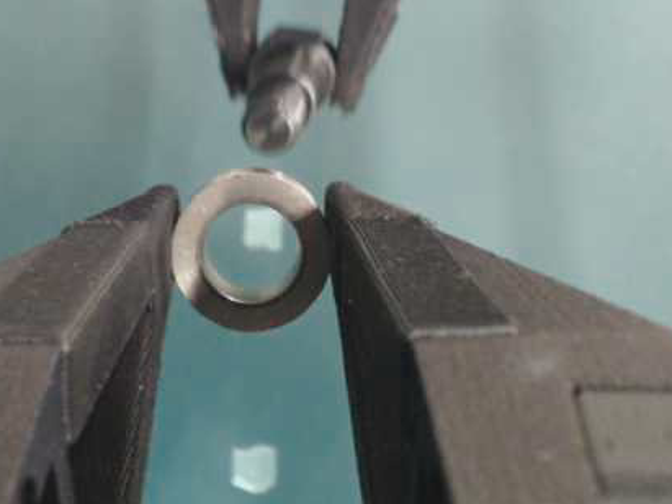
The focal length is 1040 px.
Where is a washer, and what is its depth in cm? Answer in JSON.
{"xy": [250, 313], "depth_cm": 15.7}
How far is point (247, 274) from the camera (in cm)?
31.8
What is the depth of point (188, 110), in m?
0.36
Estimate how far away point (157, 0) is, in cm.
38.8
